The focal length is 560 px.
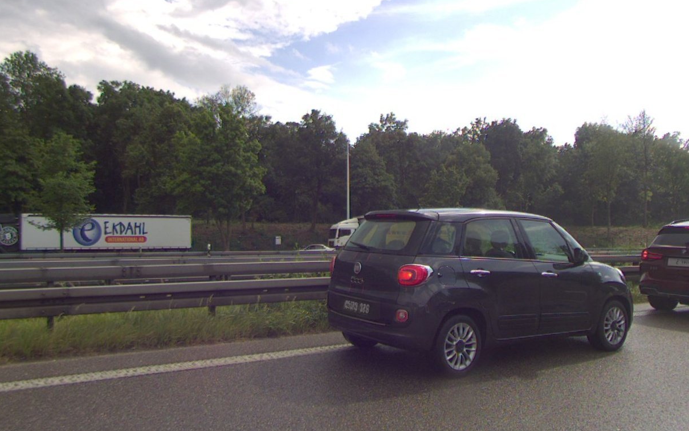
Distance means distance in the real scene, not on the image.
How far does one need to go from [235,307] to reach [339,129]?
64.9 m

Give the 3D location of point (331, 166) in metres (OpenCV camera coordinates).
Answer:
(-1.64, -5.79, 68.50)

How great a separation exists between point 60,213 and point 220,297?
31.7 meters

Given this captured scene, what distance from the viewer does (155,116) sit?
181 ft

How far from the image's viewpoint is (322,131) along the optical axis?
68.5m

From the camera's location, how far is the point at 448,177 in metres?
47.0

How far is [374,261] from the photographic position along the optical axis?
5.69 m

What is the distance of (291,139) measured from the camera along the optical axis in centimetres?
6853

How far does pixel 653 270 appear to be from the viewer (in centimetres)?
1002

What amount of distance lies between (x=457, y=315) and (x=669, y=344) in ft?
11.2

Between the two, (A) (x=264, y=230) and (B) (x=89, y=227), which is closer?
(B) (x=89, y=227)

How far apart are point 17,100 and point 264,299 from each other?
70957mm

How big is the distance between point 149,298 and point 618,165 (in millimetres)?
85055

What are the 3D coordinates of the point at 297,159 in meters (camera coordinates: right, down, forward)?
(-5.76, -6.51, 67.68)

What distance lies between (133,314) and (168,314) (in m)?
0.56

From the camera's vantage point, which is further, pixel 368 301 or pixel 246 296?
pixel 246 296

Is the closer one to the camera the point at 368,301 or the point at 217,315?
the point at 368,301

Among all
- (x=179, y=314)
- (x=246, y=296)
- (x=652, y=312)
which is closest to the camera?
(x=179, y=314)

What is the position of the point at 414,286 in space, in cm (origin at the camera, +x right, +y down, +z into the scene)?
(66, 65, 539)

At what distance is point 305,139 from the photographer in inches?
2723

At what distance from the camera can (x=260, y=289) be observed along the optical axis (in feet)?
24.8

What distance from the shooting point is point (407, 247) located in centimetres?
550

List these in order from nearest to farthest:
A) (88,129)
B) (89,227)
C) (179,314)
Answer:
(179,314), (89,227), (88,129)
